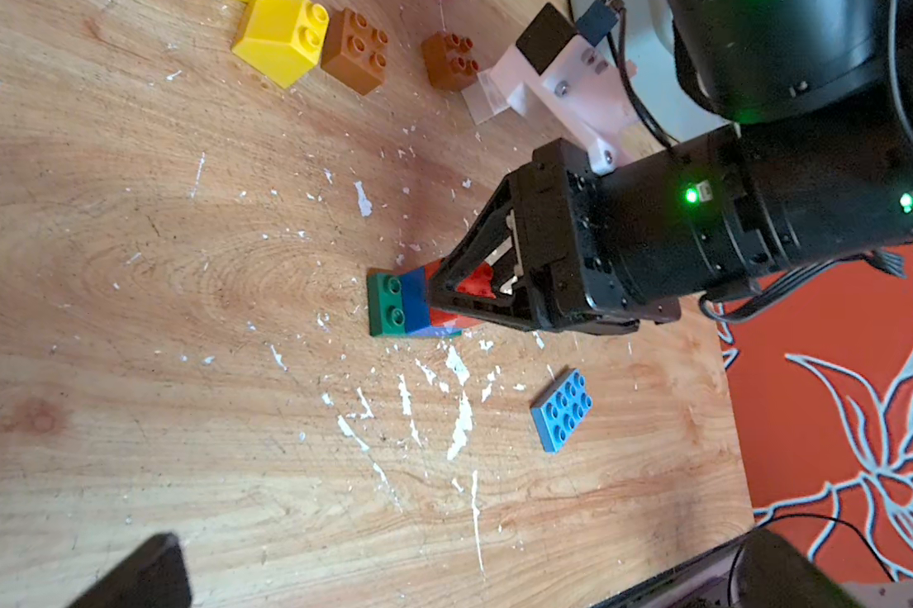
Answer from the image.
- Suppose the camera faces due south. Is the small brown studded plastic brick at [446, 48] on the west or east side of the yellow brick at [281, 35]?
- West
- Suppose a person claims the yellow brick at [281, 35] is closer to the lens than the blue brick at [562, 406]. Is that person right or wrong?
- Right
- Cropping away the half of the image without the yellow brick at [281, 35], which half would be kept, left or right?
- Left
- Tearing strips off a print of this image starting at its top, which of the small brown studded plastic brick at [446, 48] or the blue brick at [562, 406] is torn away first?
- The small brown studded plastic brick
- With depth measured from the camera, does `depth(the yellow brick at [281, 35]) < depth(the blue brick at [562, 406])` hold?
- Yes
